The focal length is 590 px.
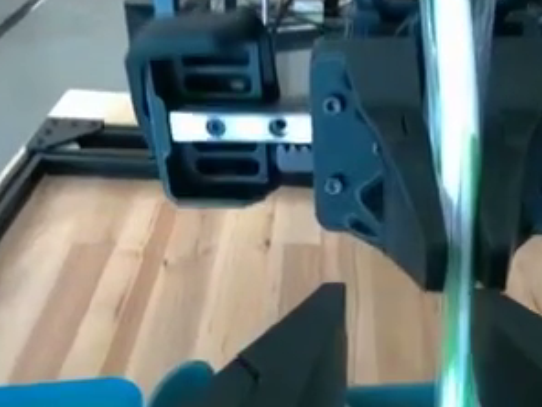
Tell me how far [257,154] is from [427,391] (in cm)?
21.9

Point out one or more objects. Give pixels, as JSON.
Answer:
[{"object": "clear wrapper", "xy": [449, 105]}]

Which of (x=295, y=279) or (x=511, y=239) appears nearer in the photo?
(x=511, y=239)

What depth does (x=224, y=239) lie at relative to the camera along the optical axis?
548mm

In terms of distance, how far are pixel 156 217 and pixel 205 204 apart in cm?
37.5

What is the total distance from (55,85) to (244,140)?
8.996 ft

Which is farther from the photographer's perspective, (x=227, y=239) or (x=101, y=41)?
(x=101, y=41)

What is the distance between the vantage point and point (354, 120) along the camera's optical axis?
0.557 feet

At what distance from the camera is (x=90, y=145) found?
65.5cm

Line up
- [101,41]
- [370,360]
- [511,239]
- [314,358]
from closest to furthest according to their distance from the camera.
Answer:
1. [314,358]
2. [511,239]
3. [370,360]
4. [101,41]

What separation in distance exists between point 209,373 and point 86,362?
139 millimetres

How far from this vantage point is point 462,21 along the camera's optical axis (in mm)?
117

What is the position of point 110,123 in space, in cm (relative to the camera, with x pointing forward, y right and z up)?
(68.1, -17.1, 8.6)

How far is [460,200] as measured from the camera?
0.387 ft

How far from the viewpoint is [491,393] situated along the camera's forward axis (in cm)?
8.8

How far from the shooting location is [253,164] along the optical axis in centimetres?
21.0

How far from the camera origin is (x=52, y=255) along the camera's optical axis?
0.53 meters

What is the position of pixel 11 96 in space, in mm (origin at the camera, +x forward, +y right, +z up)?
(2655, -1065, 444)
